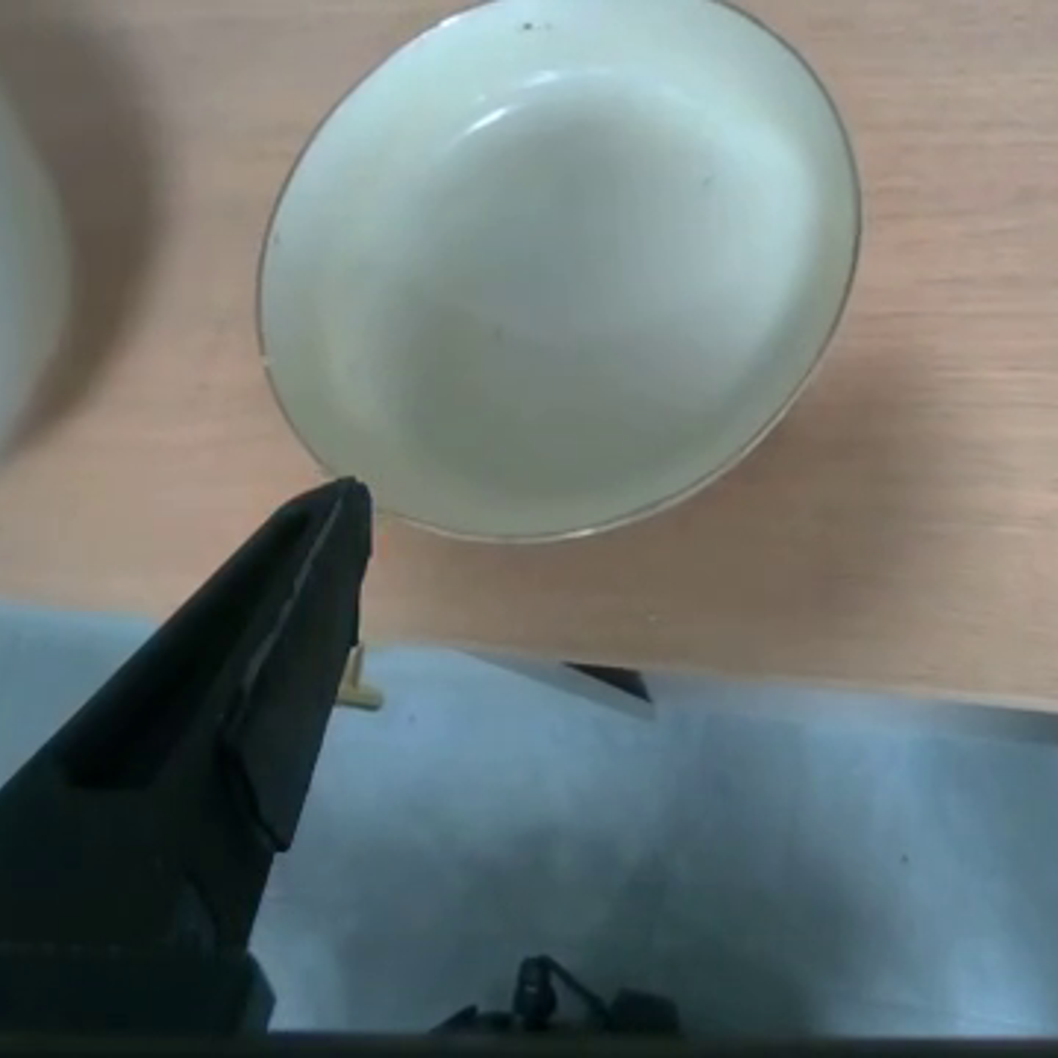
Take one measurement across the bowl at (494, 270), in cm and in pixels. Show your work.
Actual size ≈ 15.3 cm
Edge pixels: (263, 270), (853, 270)
Size in pixels = 853 - 263 = 590 px
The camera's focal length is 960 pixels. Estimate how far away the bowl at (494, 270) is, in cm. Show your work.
Distance from the camera = focal length · actual size / size in pixels = 960 · 15.3 / 590 = 24.9 cm
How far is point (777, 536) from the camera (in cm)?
22.9
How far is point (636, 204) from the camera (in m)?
0.269
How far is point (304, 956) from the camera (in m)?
1.017
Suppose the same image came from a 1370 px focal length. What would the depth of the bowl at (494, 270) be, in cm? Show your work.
Distance from the camera = focal length · actual size / size in pixels = 1370 · 15.3 / 590 = 35.5 cm
